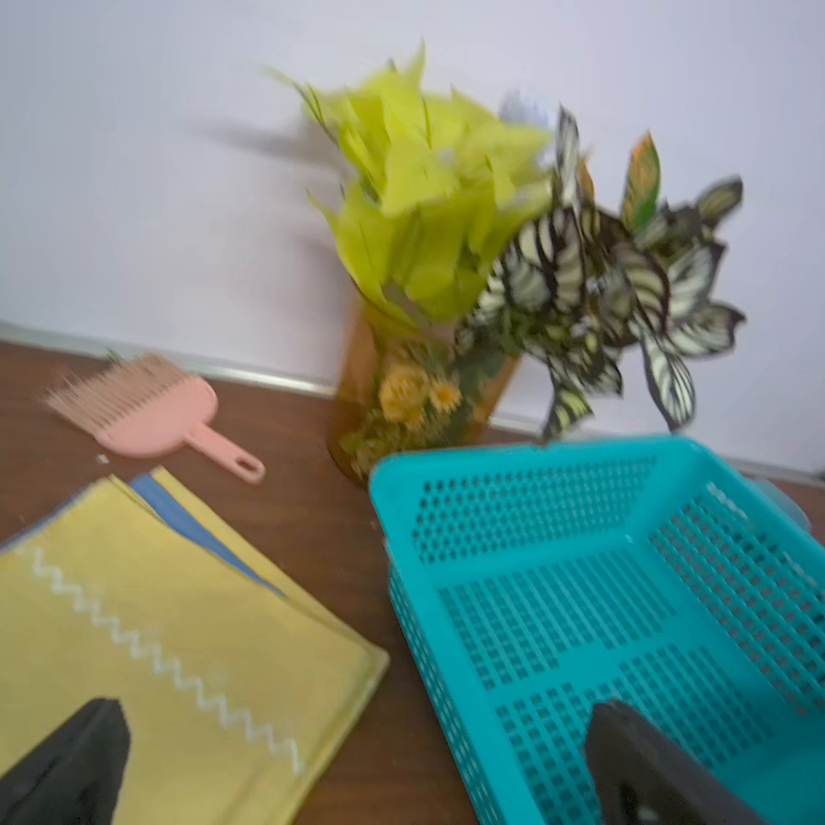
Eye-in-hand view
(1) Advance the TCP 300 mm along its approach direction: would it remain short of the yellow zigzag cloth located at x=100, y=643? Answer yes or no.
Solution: no
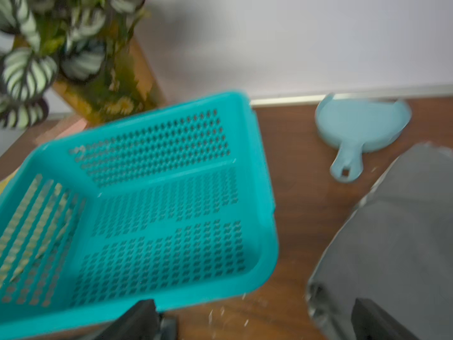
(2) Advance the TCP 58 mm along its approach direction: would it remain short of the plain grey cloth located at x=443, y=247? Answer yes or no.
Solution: yes
